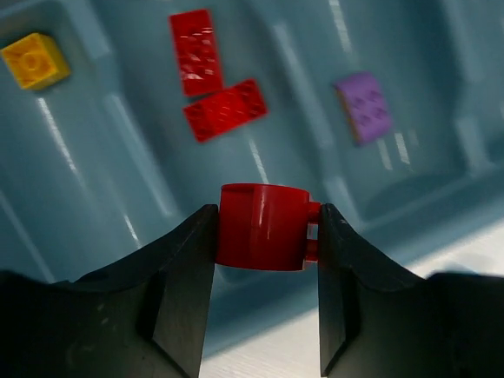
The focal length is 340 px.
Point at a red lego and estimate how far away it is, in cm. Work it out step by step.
Location: (192, 28)
Opposite edges: (189, 12), (204, 93)
Apparent size = √((204 − 189)² + (93 − 12)²) = 82 px
True size ≈ 6.2 cm
Distance from the camera = focal length × true size ÷ apparent size = 340 × 6.2 ÷ 82 = 25.7 cm
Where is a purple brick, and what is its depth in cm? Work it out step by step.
Location: (360, 93)
Opposite edges: (352, 75), (378, 136)
Apparent size = √((378 − 352)² + (136 − 75)²) = 66 px
True size ≈ 5.8 cm
Distance from the camera = focal length × true size ÷ apparent size = 340 × 5.8 ÷ 66 = 29.9 cm
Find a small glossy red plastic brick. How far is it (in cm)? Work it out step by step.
Location: (263, 219)
Opposite edges: (219, 223), (306, 230)
Apparent size = √((306 − 219)² + (230 − 223)²) = 87 px
True size ≈ 3.4 cm
Distance from the camera = focal length × true size ÷ apparent size = 340 × 3.4 ÷ 87 = 13.3 cm
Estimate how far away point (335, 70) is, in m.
0.299
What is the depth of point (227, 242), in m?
0.132
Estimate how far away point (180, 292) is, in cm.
9.2
